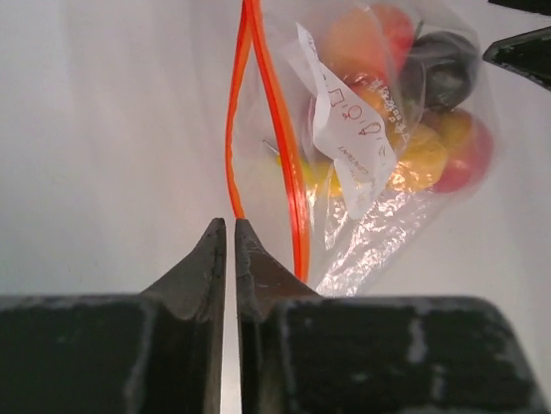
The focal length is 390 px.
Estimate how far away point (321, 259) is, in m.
0.342
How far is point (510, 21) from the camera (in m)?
0.447
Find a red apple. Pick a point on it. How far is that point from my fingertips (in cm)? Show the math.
Where the fingertips would meet: pixel (229, 229), depth: about 14.9 cm
Red apple: pixel (467, 140), depth: about 32.0 cm
Forward = object depth - fingertip depth = 32.0 - 14.9 = 17.1 cm
Right of the fingertips: about 19.6 cm
Down from the fingertips: about -5.2 cm
Distance = sqrt(forward^2 + right^2 + down^2) = sqrt(17.1^2 + 19.6^2 + (-5.2)^2) = 26.5 cm
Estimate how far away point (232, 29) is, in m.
0.330
